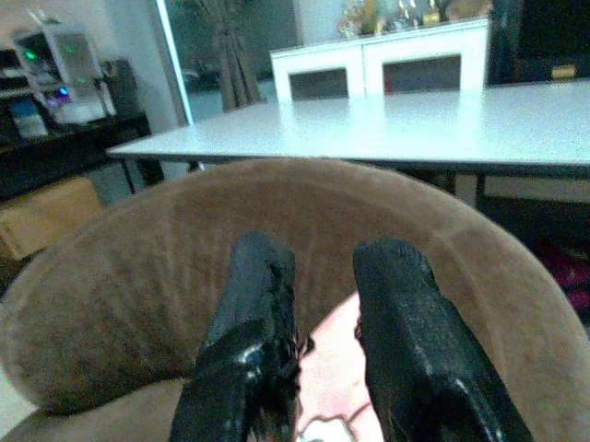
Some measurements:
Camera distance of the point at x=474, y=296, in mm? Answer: 352 mm
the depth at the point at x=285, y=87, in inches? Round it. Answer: 55 in
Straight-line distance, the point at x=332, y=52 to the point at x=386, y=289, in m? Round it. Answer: 1.32 m
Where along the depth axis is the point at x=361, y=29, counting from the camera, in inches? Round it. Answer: 53 in
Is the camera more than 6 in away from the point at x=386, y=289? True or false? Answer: false
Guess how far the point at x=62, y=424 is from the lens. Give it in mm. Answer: 636 mm
